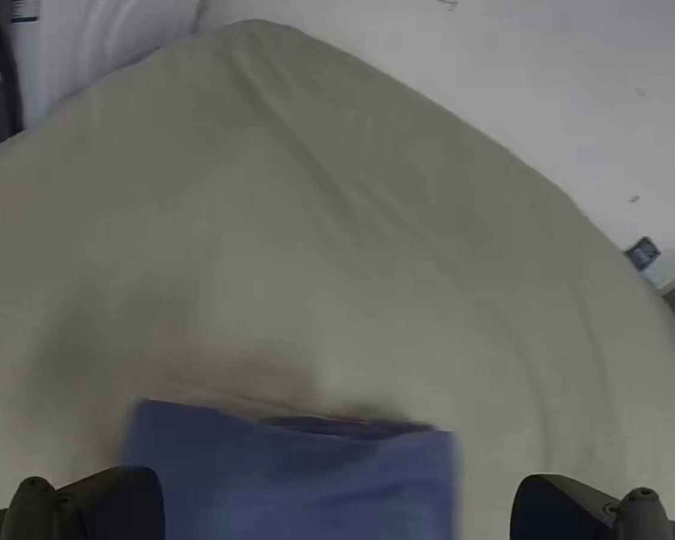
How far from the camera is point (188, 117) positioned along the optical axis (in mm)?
361

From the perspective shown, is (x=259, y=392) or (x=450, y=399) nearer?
(x=259, y=392)

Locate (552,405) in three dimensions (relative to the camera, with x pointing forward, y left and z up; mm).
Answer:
(332, -260, -154)

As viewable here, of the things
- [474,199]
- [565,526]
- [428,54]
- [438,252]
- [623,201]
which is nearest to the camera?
[565,526]

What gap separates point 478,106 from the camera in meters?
0.918

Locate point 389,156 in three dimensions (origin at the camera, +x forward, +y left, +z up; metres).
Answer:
(0.494, -0.077, 0.172)

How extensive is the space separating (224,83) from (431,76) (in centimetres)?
68.3

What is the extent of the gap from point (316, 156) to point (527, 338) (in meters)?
0.344

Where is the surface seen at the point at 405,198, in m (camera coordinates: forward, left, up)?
(0.433, -0.087, 0.094)

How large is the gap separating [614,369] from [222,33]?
1.002 metres

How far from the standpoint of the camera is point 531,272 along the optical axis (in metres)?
0.487

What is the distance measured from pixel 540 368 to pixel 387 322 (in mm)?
228

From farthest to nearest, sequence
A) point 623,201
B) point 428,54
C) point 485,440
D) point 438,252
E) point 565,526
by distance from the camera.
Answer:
1. point 623,201
2. point 428,54
3. point 438,252
4. point 485,440
5. point 565,526

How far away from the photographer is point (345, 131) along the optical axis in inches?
19.07

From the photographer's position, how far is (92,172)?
26.0 centimetres

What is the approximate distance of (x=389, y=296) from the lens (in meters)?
0.314

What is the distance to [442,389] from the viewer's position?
0.277m

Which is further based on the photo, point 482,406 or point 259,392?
point 482,406

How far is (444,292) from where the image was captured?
0.354 metres

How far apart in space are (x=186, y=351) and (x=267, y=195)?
0.584 ft

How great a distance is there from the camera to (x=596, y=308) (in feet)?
1.833

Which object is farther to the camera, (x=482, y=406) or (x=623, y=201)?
(x=623, y=201)

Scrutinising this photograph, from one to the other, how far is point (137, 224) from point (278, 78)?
39.8 cm
